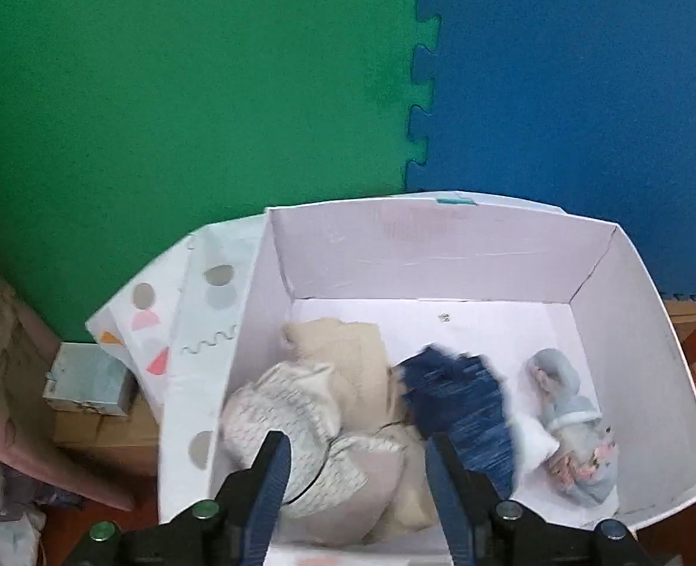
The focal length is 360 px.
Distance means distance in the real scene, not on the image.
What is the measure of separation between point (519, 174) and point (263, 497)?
1.532 feet

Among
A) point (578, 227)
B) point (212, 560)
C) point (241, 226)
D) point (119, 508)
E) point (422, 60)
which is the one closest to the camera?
point (212, 560)

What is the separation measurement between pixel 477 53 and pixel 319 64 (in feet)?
0.529

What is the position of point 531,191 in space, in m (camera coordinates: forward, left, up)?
(0.441, -0.246, 0.134)

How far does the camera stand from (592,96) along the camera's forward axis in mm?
325

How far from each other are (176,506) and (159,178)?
356mm

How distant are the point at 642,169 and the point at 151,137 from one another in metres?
0.656

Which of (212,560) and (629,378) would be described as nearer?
(212,560)

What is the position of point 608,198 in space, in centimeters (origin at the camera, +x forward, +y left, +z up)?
(44.1, -39.1, 14.6)

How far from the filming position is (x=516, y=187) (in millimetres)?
439

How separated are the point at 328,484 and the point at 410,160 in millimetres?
366

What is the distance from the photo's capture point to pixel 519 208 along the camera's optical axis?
0.253 m

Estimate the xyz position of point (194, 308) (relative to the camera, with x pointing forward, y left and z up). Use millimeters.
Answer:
(329, 148, -21)

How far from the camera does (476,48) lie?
0.304m

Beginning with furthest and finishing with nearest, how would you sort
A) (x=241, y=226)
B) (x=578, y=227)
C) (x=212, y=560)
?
(x=241, y=226), (x=578, y=227), (x=212, y=560)

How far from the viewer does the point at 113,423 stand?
0.482m

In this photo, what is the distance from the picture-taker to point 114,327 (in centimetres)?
37.9

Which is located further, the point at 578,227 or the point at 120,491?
the point at 120,491

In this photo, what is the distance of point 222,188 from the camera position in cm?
41.4

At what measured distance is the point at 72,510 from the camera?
546 mm

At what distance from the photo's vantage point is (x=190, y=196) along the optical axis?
0.413m

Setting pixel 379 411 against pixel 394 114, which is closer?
pixel 379 411
